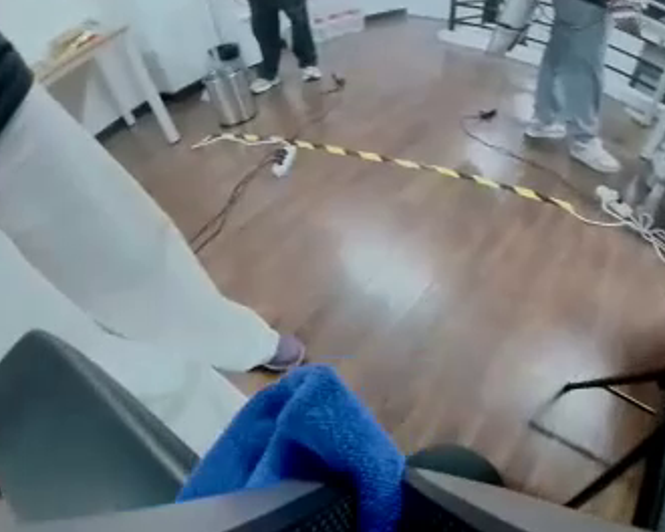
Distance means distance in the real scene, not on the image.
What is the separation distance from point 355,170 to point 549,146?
3.072 ft

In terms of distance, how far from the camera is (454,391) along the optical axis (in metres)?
0.67

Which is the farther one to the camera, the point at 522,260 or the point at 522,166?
the point at 522,166

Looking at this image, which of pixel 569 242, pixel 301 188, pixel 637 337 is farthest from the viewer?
pixel 301 188

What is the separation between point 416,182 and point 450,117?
58.1 centimetres

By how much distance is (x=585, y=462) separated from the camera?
0.47 metres

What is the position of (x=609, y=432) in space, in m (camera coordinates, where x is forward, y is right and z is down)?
(0.493, 0.690, 0.396)

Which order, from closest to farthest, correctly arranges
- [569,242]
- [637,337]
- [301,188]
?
[637,337] < [569,242] < [301,188]

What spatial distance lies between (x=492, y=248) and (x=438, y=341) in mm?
387

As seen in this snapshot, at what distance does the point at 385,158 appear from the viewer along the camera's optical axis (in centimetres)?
129.0

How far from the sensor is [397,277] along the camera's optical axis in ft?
2.99

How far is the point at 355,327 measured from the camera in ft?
2.74

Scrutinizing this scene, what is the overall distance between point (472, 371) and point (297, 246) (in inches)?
27.25

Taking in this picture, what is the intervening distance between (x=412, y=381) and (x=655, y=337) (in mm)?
790

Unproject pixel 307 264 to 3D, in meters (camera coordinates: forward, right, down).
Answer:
(1.005, -0.083, -0.004)

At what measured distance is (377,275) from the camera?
0.93 metres

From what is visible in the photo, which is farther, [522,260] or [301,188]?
[301,188]

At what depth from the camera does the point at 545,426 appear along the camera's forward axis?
21.87 inches

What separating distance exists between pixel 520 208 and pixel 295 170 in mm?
934

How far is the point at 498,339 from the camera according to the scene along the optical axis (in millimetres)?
724

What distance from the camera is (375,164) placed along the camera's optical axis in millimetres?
1272

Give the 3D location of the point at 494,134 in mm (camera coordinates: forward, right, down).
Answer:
(1316, 754, -667)
